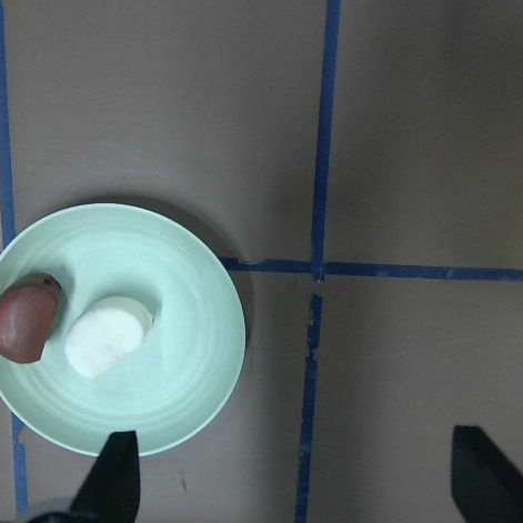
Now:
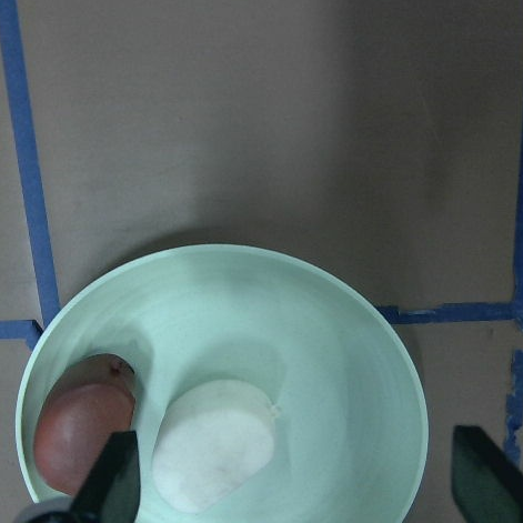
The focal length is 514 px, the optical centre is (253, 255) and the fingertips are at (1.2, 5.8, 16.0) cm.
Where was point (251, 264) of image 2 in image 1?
[140, 220]
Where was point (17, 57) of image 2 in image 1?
[2, 76]
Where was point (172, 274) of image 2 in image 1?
[90, 223]
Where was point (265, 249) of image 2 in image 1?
[150, 211]
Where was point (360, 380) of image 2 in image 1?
[209, 305]
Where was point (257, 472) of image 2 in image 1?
[132, 352]
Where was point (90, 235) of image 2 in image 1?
[39, 194]
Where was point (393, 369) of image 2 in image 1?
[227, 298]
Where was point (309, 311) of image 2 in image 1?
[178, 256]
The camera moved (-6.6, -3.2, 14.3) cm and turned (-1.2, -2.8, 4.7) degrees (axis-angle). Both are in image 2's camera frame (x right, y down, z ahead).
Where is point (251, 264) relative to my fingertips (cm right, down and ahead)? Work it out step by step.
Same point in image 1: (140, 220)
Lens distortion: small
With the camera's turn undone = (140, 220) rotated by (1.2, 2.8, -4.7) degrees = (163, 218)
Shift in x = 163 - 251 = -88 px
Pixels from centre = 163 - 253 = -90 px
Depth = (focal length * move right - pixels from centre * move ahead) / shift = (514 * (-6.6) - (-90) * 14.3) / (-88) = (-3392.4 - (-1287)) / (-88) = -2105.4 / (-88) = 23.9 cm
Right of the camera = (x - centre x) * depth / focal length = (251 - 253) * 23.9 / 514 = -0.1 cm
Down from the camera = (y - centre y) * depth / focal length = (264 - 255) * 23.9 / 514 = 0.4 cm
Offset = (right, down, depth) - fingertips = (-0.1, 0.4, 23.9) - (1.2, 5.8, 16.0) = (-1.3, -5.4, 7.9) cm
Is that point where the fingertips would close? no
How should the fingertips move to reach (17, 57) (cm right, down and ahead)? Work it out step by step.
Same point in image 1: (2, 76)
Lens distortion: small
With the camera's turn undone = (2, 76) rotated by (1.2, 2.8, -4.7) degrees = (17, 88)
Shift in y = 88 - 57 = 31 px
Pixels from centre = 88 - 255 = -167 px
Depth = (focal length * move down - pixels from centre * move ahead) / shift = (514 * (-3.2) - (-167) * 14.3) / 31 = (-1644.8 - (-2388.1)) / 31 = 743.3 / 31 = 24.0 cm
Right of the camera = (x - centre x) * depth / focal length = (17 - 253) * 24.0 / 514 = -11.0 cm
Down from the camera = (y - centre y) * depth / focal length = (57 - 255) * 24.0 / 514 = -9.2 cm
Offset = (right, down, depth) - fingertips = (-11.0, -9.2, 24.0) - (1.2, 5.8, 16.0) = (-12.2, -15.0, 8.0) cm
Is that point where the fingertips would close? no
